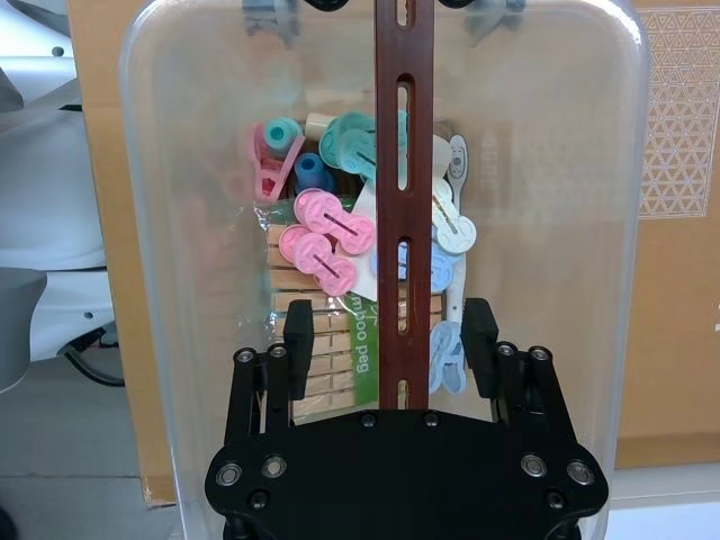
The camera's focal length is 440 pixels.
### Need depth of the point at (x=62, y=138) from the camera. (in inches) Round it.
About 17 in.

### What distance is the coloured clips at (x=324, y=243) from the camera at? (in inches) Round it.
About 10 in.

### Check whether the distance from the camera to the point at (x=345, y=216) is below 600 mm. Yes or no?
Yes.

